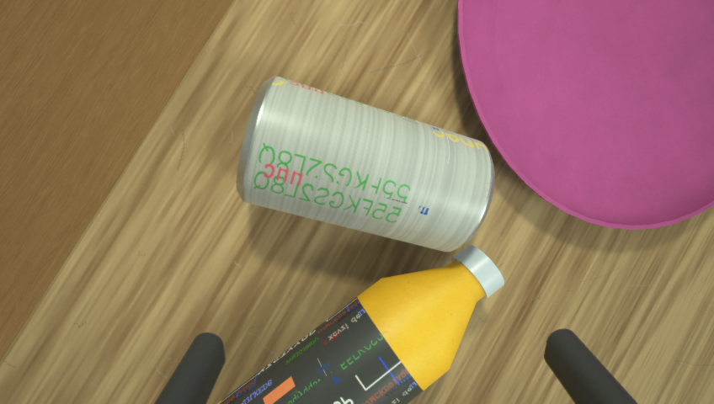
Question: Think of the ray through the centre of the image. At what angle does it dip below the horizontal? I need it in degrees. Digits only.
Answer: 79

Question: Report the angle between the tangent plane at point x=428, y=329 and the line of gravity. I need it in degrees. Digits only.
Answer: 62

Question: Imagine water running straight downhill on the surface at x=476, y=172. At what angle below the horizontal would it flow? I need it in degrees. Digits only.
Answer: 19

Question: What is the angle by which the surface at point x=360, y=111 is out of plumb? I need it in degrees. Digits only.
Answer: 42

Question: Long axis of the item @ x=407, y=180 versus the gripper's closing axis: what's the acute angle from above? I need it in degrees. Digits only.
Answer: 15

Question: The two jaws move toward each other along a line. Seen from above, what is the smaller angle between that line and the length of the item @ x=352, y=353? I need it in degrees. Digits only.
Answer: 35

